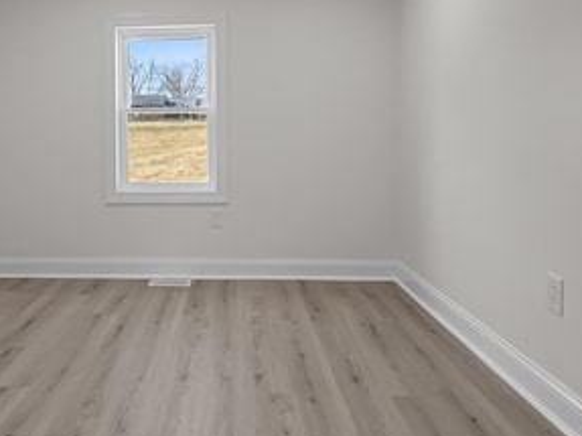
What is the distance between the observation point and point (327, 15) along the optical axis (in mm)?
3988

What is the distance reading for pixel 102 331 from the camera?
3.03m

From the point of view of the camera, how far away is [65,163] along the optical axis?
3.94 m

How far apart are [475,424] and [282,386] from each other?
0.76 meters

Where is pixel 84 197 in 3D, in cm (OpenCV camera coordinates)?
(-165, -16, 399)

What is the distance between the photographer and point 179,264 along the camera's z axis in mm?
4157

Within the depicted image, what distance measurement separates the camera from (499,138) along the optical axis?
8.95 feet

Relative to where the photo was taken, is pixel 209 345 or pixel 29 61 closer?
pixel 209 345

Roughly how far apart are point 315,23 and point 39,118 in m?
2.29

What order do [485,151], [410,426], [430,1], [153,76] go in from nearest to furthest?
[410,426], [485,151], [430,1], [153,76]

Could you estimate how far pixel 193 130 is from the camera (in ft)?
13.6

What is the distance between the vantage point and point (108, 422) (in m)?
2.13

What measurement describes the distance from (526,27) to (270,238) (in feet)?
7.79

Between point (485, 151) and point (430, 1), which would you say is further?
point (430, 1)

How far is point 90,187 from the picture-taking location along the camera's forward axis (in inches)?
157

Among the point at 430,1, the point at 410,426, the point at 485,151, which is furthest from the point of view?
the point at 430,1

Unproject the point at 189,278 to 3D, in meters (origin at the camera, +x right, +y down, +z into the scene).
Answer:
(-0.81, 0.45, 4.11)

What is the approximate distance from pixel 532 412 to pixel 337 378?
76 cm

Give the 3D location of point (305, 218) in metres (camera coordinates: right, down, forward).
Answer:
(0.07, -0.03, 4.23)

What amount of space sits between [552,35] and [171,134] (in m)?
2.74

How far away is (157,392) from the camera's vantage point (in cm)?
240

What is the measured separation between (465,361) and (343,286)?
4.27ft

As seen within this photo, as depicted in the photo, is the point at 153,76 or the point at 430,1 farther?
the point at 153,76
